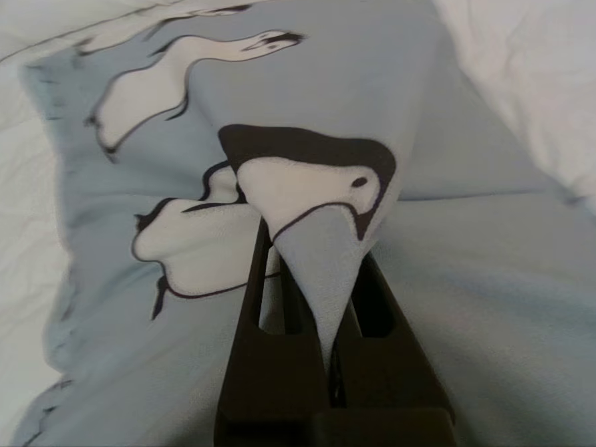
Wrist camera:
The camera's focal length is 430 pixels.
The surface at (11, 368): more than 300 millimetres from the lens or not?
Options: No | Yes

Yes

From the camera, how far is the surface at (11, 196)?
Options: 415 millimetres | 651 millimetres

651 millimetres

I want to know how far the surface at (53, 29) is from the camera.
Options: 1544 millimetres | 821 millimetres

821 millimetres

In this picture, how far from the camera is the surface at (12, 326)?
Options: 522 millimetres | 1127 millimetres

522 millimetres

